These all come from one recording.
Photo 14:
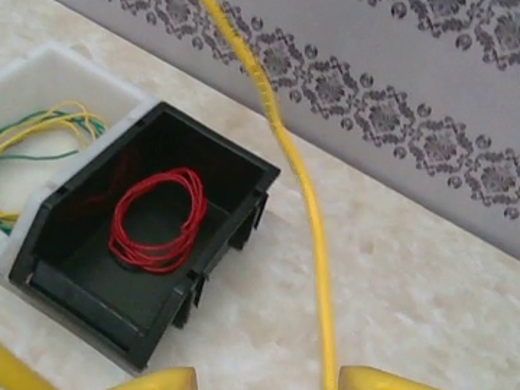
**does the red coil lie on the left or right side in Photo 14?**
left

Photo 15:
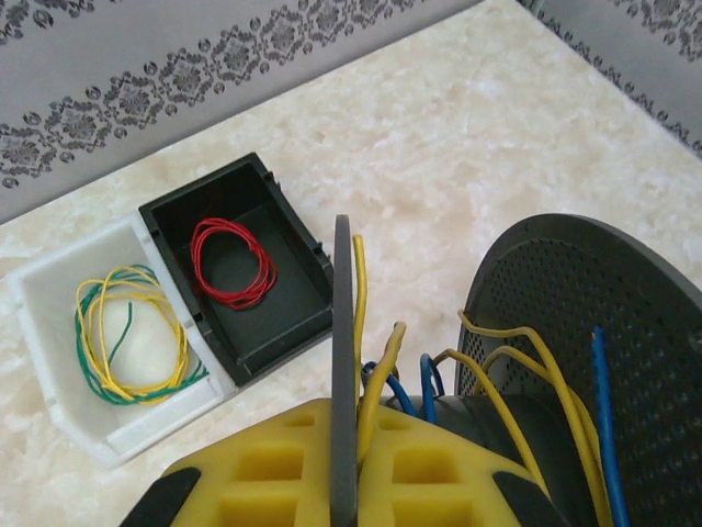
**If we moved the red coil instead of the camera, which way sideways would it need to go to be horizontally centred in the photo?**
right

